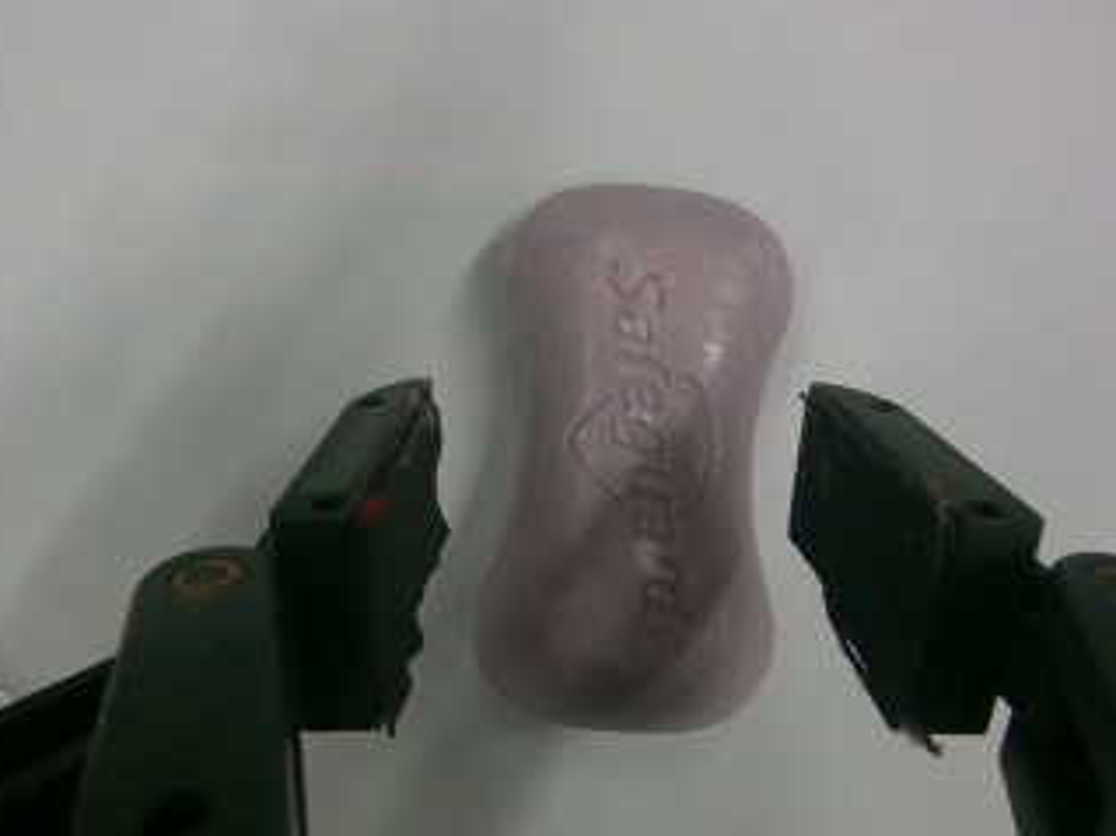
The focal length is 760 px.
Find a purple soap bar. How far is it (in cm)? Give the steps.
Pixel: (624, 603)
Opposite edges: (619, 729), (647, 192)
Size in pixels = √((647 − 619)² + (729 − 192)²) = 538 px
Physical size ≈ 8.8 cm
Distance from the camera = focal length × physical size ÷ size in pixels = 760 × 8.8 ÷ 538 = 12.4 cm
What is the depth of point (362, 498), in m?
0.073
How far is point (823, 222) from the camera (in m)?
0.157
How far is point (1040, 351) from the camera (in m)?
0.156
